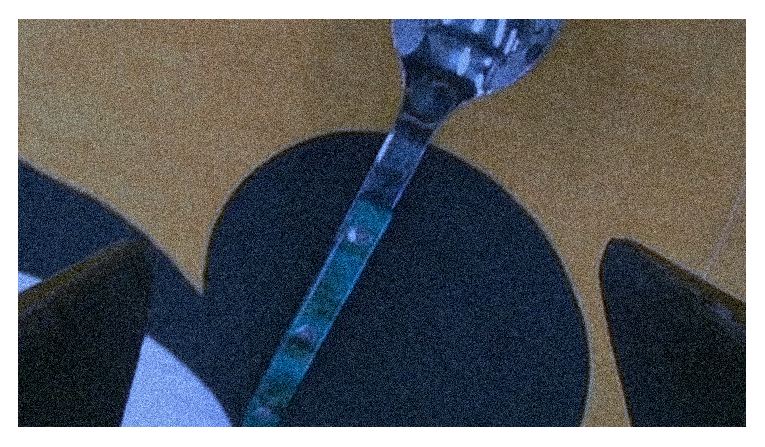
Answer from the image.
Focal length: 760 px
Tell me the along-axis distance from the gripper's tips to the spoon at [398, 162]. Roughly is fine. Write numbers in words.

fifty-seven millimetres

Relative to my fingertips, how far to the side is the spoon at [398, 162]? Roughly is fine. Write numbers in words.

right: five millimetres

